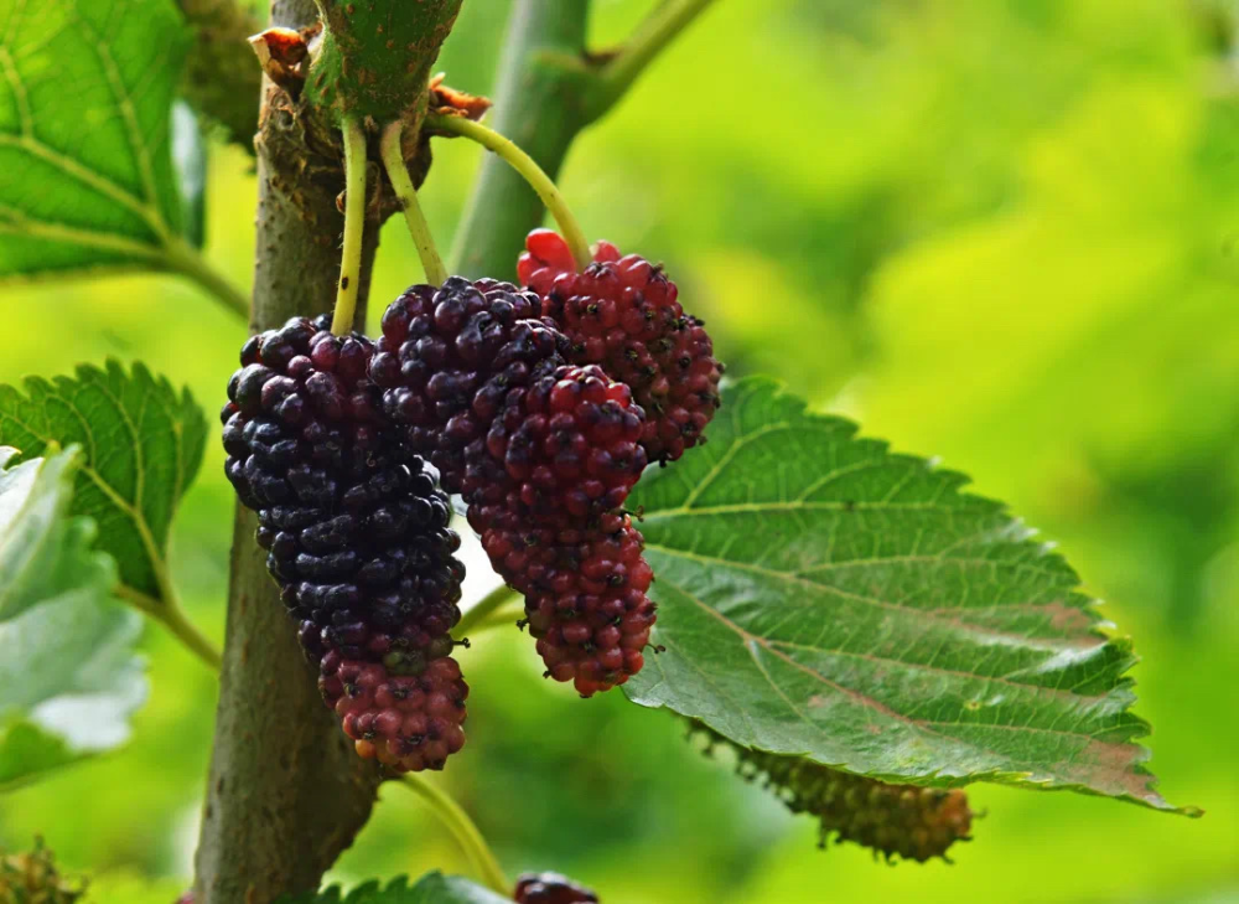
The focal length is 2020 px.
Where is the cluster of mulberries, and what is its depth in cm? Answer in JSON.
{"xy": [486, 442], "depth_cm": 12.3}
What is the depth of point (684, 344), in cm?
14.0
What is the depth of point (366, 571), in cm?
12.5
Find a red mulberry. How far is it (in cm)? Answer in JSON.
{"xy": [529, 464], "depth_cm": 12.2}
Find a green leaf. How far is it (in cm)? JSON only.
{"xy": [874, 613], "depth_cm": 16.4}
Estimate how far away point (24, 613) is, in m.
0.11
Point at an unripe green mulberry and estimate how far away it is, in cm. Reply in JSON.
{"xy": [859, 802], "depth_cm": 16.7}
